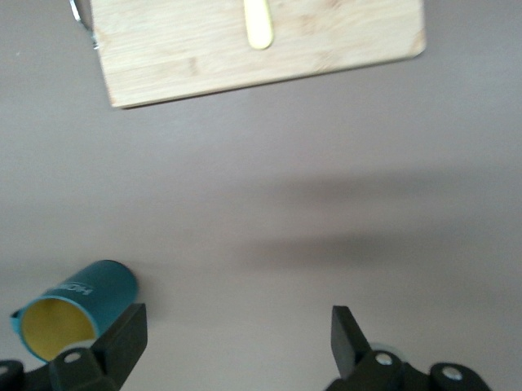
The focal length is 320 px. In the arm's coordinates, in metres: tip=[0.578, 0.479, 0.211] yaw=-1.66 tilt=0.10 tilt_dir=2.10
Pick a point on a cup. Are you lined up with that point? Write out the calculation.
Cup: pixel (99, 296)
Going straight down, the gripper lands at: (266, 216)
Error right in the image: about -0.174 m
Error up in the image: about -0.074 m
Image right, in the arm's axes = (cos(yaw), sin(yaw)) = (cos(-1.66), sin(-1.66)) = (-0.089, -0.996)
Image up, in the arm's axes = (-sin(yaw), cos(yaw)) = (0.996, -0.089)
Move = error right * image right + error up * image up = -0.174 * (-0.089, -0.996) + (-0.074) * (0.996, -0.089) = (-0.058, 0.180) m
New position = tip + move = (0.578, 0.479) + (-0.058, 0.180) = (0.520, 0.659) m
Length of the move = sqrt((-0.058)^2 + 0.180^2) = 0.189 m
Lined up (within 0.02 m)? 0.189 >= 0.02, so no
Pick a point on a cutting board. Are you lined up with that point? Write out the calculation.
Cutting board: pixel (165, 49)
Going straight down, the gripper lands at: (266, 216)
Error right in the image: about -0.103 m
Error up in the image: about 0.183 m
Image right, in the arm's axes = (cos(yaw), sin(yaw)) = (cos(-1.66), sin(-1.66)) = (-0.089, -0.996)
Image up, in the arm's axes = (-sin(yaw), cos(yaw)) = (0.996, -0.089)
Move = error right * image right + error up * image up = -0.103 * (-0.089, -0.996) + 0.183 * (0.996, -0.089) = (0.191, 0.086) m
New position = tip + move = (0.578, 0.479) + (0.191, 0.086) = (0.769, 0.565) m
Length of the move = sqrt(0.191^2 + 0.086^2) = 0.209 m
Lined up (within 0.02 m)? 0.209 >= 0.02, so no
